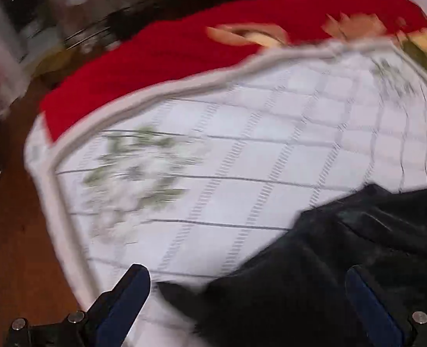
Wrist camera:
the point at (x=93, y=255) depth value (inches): 10
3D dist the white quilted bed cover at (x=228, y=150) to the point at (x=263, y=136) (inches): 2
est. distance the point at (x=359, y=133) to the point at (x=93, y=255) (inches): 15
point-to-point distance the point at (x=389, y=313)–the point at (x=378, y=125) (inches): 14
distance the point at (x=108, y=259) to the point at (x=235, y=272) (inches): 6
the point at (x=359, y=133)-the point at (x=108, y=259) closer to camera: point at (x=108, y=259)
